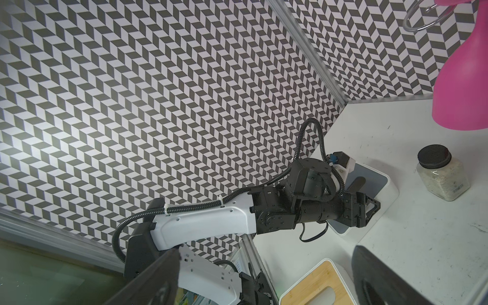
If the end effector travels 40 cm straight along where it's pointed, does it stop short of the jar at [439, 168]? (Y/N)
N

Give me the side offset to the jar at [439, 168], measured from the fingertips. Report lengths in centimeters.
Right 31.7 cm

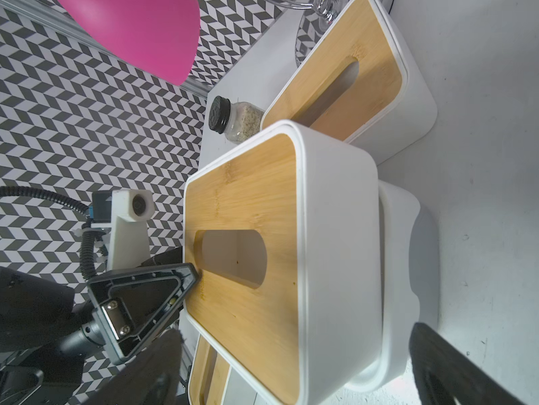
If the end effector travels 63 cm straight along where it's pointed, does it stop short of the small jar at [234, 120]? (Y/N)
N

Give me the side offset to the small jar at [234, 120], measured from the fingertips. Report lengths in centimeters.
Left 6.3 cm

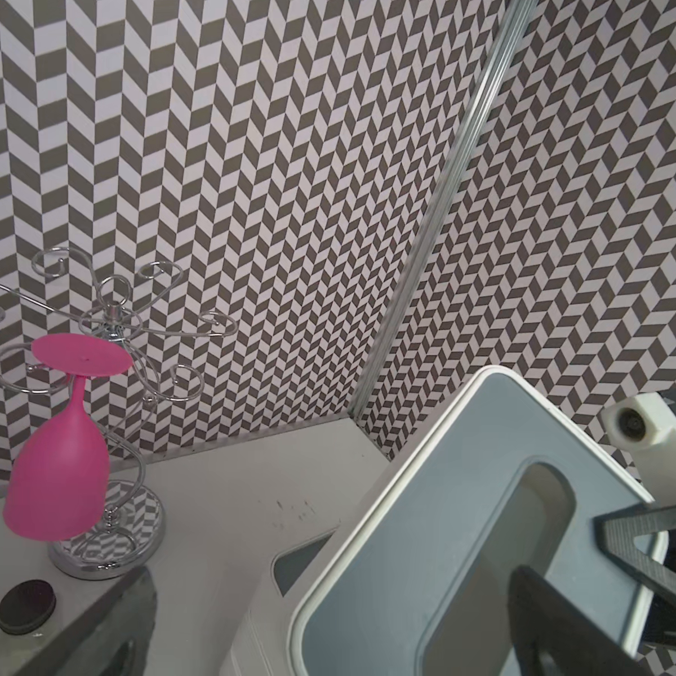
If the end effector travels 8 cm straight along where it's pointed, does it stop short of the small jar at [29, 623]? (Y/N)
Y

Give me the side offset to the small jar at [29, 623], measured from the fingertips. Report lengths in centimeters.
Left 26.0 cm

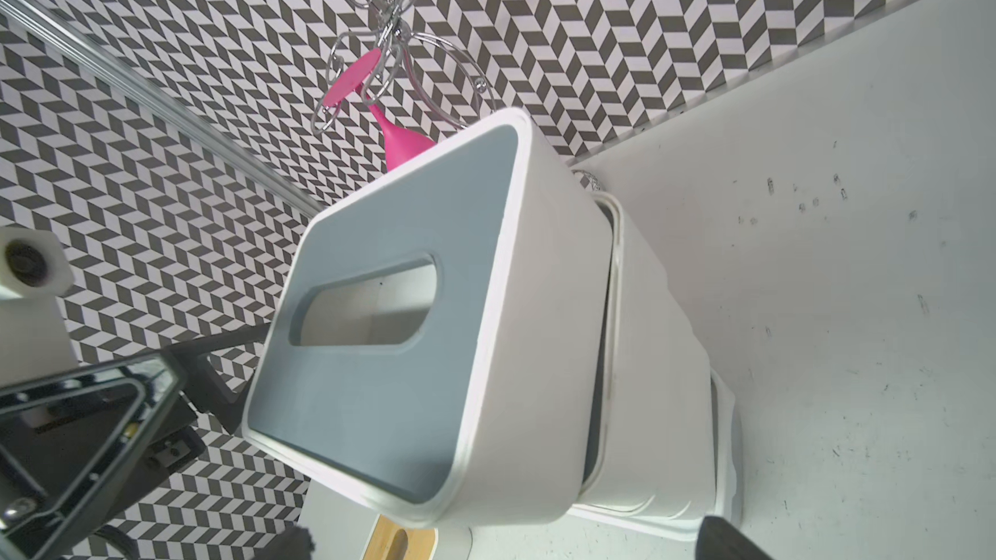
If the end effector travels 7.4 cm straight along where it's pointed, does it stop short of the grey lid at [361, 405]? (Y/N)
N

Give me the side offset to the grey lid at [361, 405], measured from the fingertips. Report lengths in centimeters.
Left 4.1 cm

